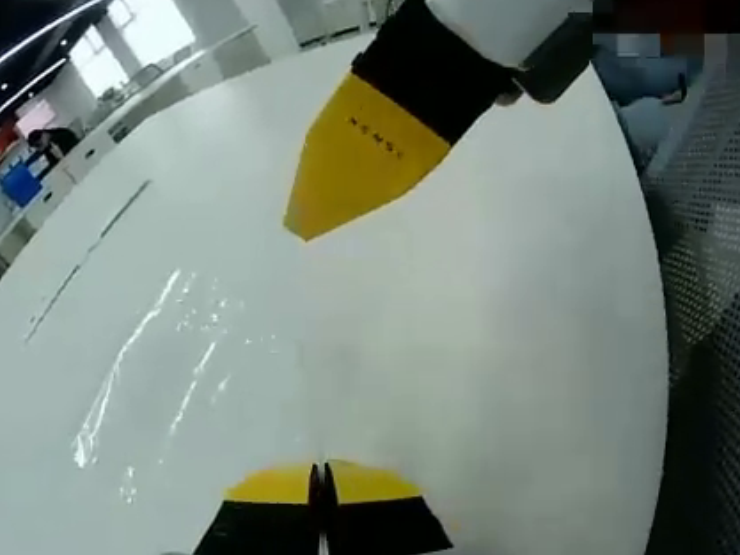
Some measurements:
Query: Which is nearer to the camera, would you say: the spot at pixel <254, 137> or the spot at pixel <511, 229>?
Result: The spot at pixel <511, 229>
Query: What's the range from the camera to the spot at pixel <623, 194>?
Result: Approximately 18.4cm
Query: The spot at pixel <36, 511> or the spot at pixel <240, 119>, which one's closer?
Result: The spot at pixel <36, 511>
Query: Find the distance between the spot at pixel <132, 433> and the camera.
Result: Approximately 18.4cm
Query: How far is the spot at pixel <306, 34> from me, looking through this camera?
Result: Approximately 384.6cm
